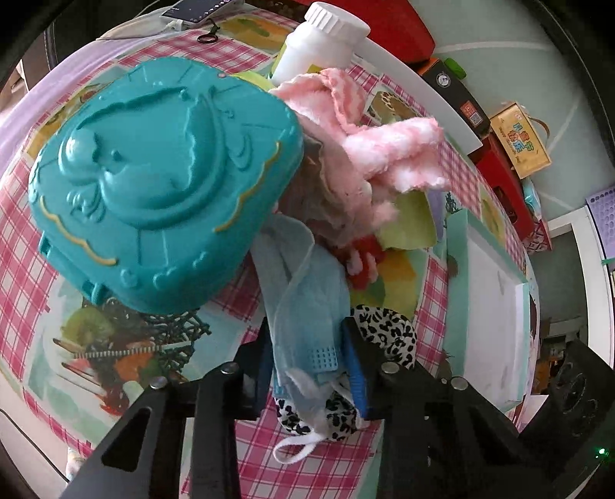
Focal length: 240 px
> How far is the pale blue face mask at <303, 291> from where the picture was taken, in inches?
The depth of the pale blue face mask at <303, 291> is 3.8in.
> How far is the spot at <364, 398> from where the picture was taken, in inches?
The depth of the spot at <364, 398> is 2.6in.
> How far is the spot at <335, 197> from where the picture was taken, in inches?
The depth of the spot at <335, 197> is 3.5in.
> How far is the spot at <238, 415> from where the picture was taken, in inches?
The depth of the spot at <238, 415> is 2.5in.
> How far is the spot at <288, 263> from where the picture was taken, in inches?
The depth of the spot at <288, 263> is 3.5in.
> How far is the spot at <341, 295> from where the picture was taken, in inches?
The depth of the spot at <341, 295> is 4.4in.
